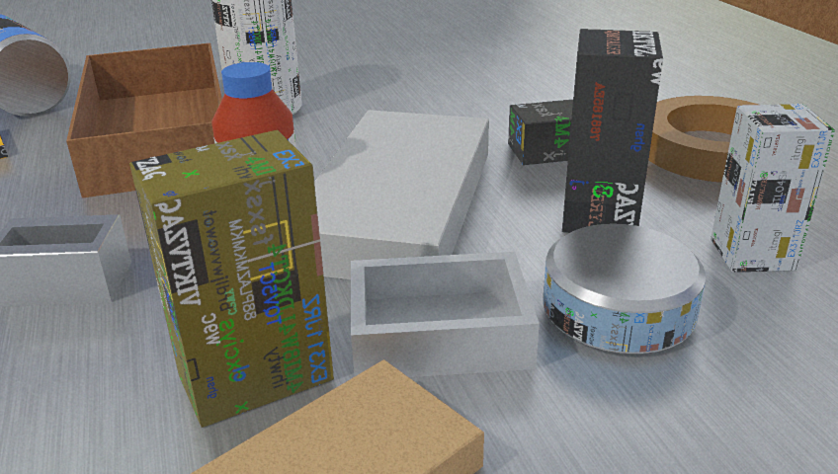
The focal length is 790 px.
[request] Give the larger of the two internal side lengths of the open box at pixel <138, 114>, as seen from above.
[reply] 196 mm
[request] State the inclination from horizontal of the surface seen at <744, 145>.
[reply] 90°
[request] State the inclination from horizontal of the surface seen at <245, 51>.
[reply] 90°
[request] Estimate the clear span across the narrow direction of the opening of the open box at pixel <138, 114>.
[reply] 106 mm
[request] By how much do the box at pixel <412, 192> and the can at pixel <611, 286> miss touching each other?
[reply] 61 mm
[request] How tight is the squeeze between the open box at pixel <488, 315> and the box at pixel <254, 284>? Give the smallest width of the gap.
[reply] 10 mm
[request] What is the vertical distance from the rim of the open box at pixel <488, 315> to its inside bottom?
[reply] 22 mm
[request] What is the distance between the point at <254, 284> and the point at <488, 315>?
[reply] 141 mm
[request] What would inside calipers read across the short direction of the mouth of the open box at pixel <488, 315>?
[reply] 53 mm
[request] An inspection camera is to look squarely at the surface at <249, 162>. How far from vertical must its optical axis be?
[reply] 0°
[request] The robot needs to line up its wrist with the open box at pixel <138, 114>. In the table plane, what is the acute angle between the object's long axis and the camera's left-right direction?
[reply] 74°
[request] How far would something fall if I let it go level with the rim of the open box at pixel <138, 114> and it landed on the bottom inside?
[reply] 43 mm
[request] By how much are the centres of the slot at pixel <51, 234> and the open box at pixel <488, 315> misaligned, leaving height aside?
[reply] 233 mm
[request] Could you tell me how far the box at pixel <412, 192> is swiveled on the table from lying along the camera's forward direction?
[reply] 14°
